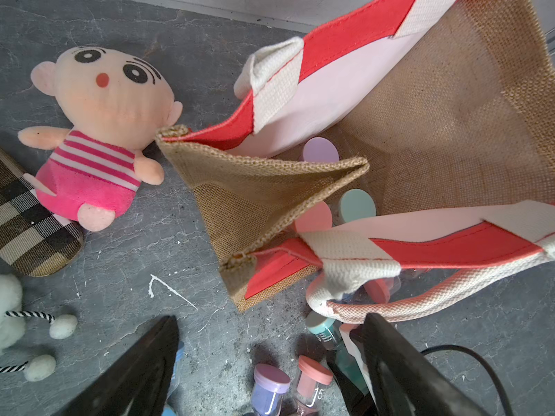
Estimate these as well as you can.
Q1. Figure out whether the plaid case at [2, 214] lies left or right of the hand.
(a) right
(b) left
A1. (b)

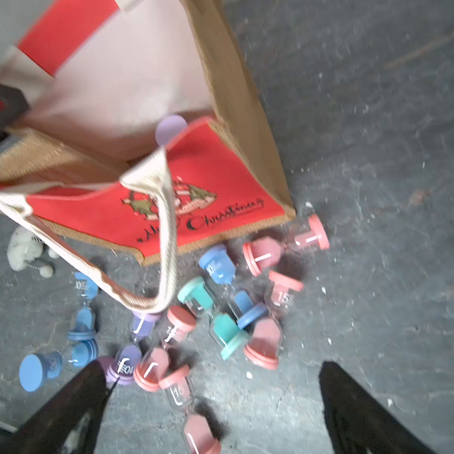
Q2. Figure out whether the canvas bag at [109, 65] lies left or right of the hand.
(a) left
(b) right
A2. (a)

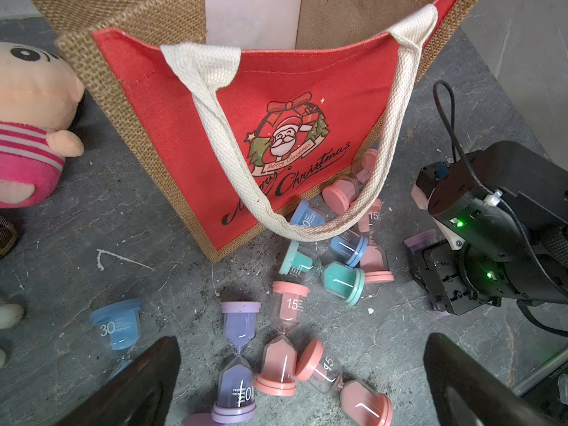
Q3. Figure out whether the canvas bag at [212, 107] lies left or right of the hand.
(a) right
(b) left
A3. (b)

